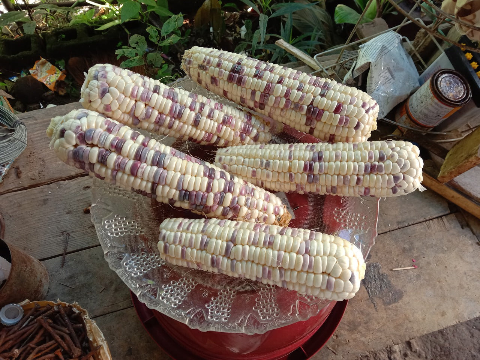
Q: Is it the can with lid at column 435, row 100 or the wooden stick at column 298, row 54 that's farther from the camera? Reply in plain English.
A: Measured from the camera, the farther of the can with lid at column 435, row 100 and the wooden stick at column 298, row 54 is the wooden stick.
